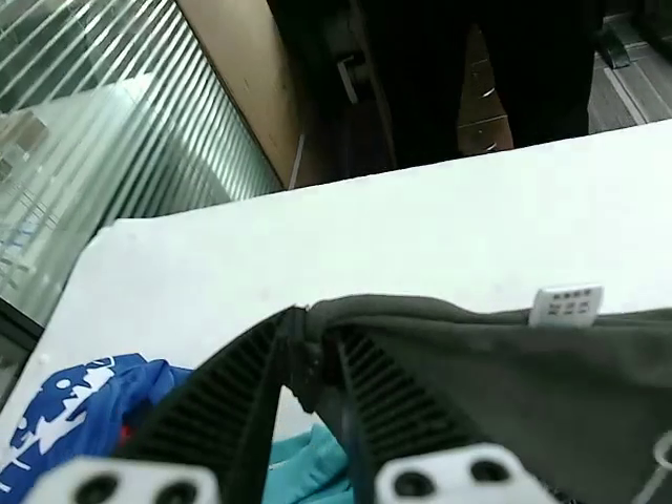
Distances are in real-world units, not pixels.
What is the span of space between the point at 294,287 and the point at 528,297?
0.781ft

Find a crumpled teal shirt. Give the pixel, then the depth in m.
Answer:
(309, 467), 0.353 m

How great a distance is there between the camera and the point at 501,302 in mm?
436

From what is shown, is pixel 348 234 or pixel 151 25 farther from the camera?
pixel 151 25

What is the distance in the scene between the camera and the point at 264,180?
140.3 cm

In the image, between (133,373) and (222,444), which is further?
(133,373)

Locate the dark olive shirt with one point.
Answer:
(526, 399)

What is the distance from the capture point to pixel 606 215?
0.460 m

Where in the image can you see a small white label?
(567,306)

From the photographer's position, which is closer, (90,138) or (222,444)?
(222,444)

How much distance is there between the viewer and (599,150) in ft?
1.686

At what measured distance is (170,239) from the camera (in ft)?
2.094

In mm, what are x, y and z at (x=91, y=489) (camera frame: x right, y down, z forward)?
(-36, 36, 71)

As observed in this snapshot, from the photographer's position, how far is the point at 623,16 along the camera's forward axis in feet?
6.012

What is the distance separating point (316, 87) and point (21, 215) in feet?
4.906

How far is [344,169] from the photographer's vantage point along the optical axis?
1927mm

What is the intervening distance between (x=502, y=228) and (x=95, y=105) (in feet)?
2.405

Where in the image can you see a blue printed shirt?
(68, 411)

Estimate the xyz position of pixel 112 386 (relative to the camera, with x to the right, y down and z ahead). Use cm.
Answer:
(-19.2, 11.7, 41.1)

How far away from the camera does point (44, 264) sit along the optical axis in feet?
2.237

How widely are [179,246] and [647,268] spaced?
1.713 feet
